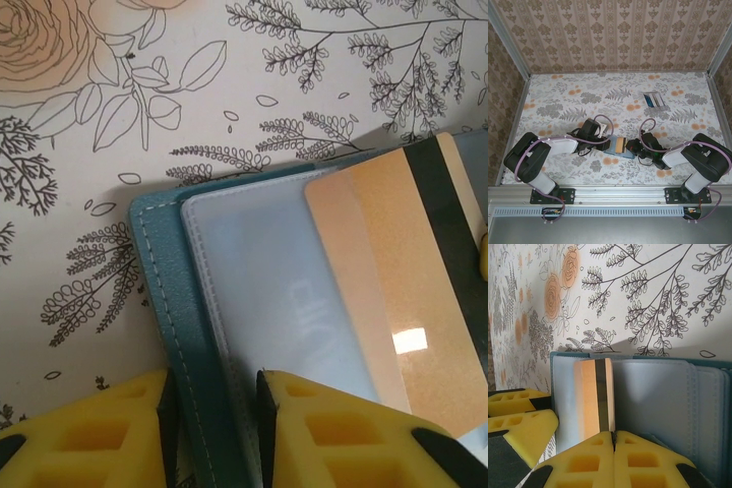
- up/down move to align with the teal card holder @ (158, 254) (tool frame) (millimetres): up 30
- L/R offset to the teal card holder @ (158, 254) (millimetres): left 14
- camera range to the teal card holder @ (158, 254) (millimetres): 91
